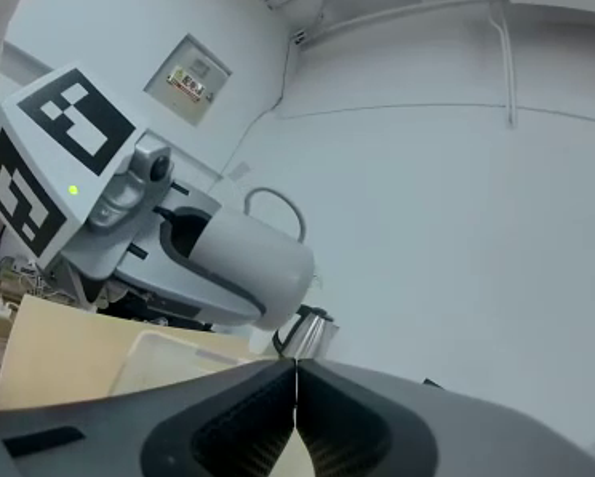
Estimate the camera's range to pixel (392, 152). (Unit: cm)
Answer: 109.1 centimetres
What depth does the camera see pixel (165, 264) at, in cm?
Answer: 12.8 centimetres
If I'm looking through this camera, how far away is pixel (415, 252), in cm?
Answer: 88.1 centimetres
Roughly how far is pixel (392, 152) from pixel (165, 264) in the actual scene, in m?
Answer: 1.181 metres
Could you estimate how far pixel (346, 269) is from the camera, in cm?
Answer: 102.2 centimetres
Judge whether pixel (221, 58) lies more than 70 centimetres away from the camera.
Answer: yep
